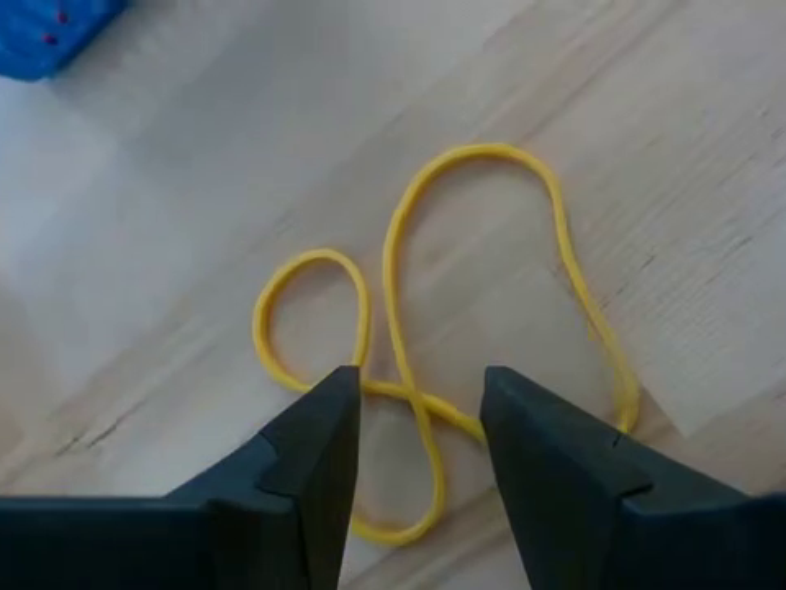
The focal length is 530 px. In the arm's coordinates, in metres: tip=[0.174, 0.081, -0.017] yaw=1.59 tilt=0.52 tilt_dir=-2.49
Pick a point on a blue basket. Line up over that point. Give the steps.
Blue basket: pixel (12, 38)
Where the gripper would land: (430, 392)
Gap right in the image ≈ -0.100 m
Gap up in the image ≈ 0.085 m
Image right, in the arm's axes = (cos(yaw), sin(yaw)) = (cos(1.59), sin(1.59)) = (-0.019, 1.000)
Image up, in the arm's axes = (-sin(yaw), cos(yaw)) = (-1.000, -0.019)
Move = gap right × image right + gap up × image up = -0.100 × (-0.019, 1.000) + 0.085 × (-1.000, -0.019) = (-0.083, -0.102) m
New position = tip + move = (0.174, 0.081) + (-0.083, -0.102) = (0.091, -0.021) m
Length of the move = √((-0.083)² + (-0.102)²) = 0.132 m
Lined up to begin with (within 0.02 m)? 0.132 ≥ 0.02, so no
